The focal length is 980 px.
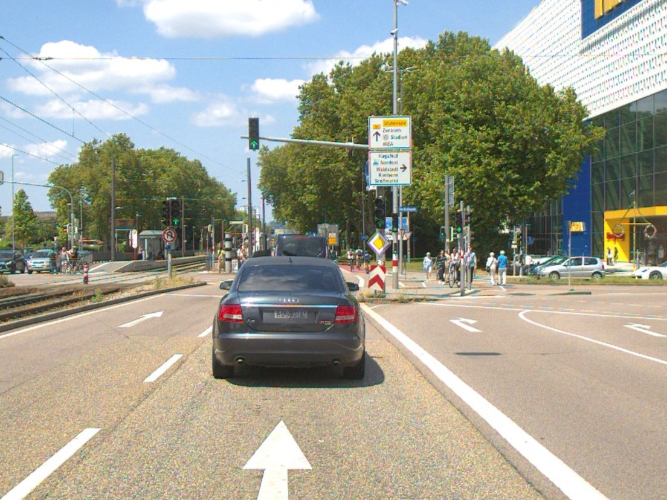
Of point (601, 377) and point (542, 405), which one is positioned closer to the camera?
point (542, 405)

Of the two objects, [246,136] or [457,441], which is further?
[246,136]

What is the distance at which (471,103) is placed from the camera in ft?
251

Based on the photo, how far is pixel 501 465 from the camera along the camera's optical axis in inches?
279

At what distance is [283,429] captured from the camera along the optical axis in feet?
27.5

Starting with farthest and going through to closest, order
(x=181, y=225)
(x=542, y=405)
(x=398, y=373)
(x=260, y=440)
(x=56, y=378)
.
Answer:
(x=181, y=225), (x=398, y=373), (x=56, y=378), (x=542, y=405), (x=260, y=440)

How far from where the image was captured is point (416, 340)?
55.0 ft

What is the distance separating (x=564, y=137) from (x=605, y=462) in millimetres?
70258

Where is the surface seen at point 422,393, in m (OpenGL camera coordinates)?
(0.96, -1.49, -10.62)

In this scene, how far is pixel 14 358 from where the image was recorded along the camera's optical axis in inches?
532

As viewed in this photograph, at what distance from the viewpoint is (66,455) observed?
714 centimetres

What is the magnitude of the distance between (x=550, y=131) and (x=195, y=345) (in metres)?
63.8

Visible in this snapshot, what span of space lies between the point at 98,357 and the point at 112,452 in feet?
21.7

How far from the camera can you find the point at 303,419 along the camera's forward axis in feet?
29.1

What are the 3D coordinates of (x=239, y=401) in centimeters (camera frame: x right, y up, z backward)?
(-96, -147, -991)

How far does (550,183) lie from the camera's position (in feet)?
251

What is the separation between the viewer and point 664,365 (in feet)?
44.5

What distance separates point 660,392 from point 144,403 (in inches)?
223

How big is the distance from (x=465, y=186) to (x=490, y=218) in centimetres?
316

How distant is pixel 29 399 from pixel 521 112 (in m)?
68.5

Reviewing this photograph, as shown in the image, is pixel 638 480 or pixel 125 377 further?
pixel 125 377

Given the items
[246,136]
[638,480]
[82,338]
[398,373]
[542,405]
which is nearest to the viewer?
[638,480]

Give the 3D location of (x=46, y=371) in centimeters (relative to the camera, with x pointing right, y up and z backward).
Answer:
(-357, -144, -1206)
